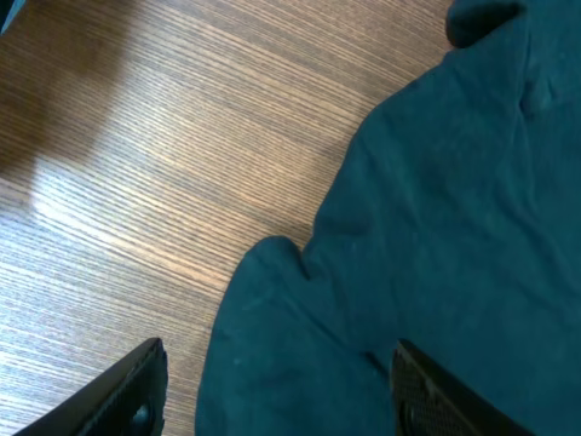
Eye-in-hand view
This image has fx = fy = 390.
> left/right distance from the fingertips to the cloth at (483,253)
I need it in centimeters. Digits only. Positive means left.
-13.2
> Along the approach vector, what's the offset from the TCP to the cloth at (483,253)? I need it in centimeters. Digits only.
14.8
